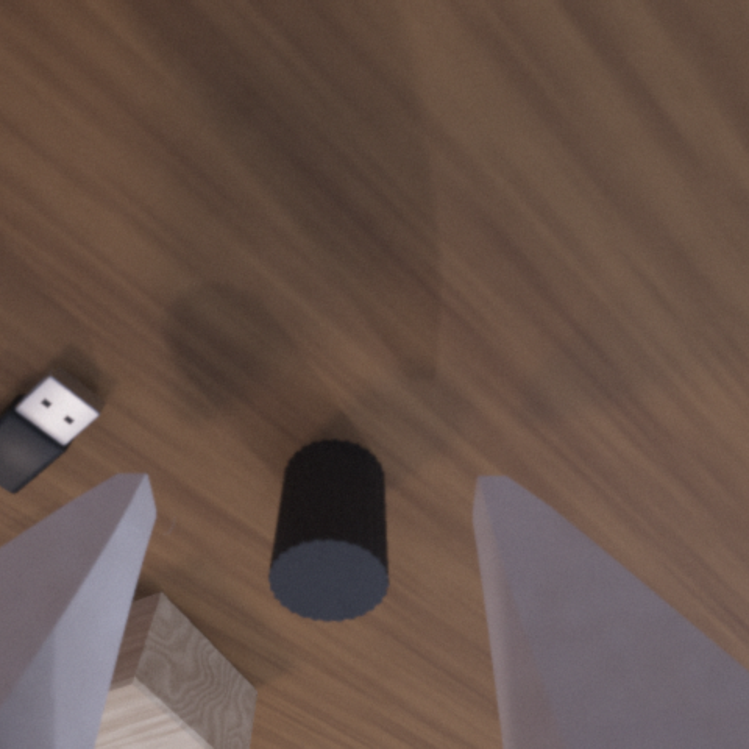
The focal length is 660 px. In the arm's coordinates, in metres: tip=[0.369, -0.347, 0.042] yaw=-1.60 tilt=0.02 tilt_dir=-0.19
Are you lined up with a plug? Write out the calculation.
Plug: pixel (33, 431)
Going straight down, the gripper lands at: (317, 441)
Offset right in the picture ≈ -0.055 m
Offset up in the picture ≈ 0.008 m
Picture right, in the arm's axes = (cos(yaw), sin(yaw)) = (cos(-1.60), sin(-1.60)) = (-0.029, -1.000)
Picture up, in the arm's axes = (-sin(yaw), cos(yaw)) = (1.000, -0.029)
Move = offset right × picture right + offset up × picture up = -0.055 × (-0.029, -1.000) + 0.008 × (1.000, -0.029) = (0.010, 0.055) m
Goal = tip + move = (0.369, -0.347) + (0.010, 0.055) = (0.379, -0.292) m
Distance to move = √(0.010² + 0.055²) = 0.056 m
Lined up (within 0.02 m)? 0.056 ≥ 0.02, so no
